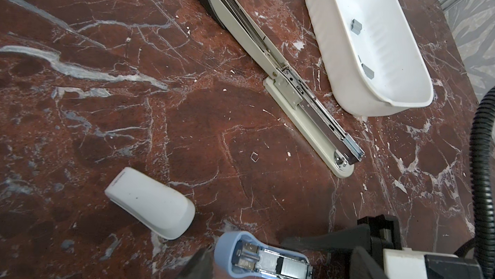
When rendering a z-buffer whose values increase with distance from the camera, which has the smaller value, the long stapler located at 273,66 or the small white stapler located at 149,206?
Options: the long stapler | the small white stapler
the small white stapler
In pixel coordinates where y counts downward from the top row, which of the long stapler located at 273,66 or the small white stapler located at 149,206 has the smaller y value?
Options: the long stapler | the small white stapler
the long stapler
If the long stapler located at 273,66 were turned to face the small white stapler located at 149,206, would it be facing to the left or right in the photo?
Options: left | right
left
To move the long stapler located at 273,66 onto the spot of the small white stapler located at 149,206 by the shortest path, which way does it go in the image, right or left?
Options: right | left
left
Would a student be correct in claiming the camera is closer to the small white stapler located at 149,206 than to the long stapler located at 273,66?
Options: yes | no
yes
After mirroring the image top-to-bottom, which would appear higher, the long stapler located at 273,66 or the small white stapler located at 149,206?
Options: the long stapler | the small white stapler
the small white stapler
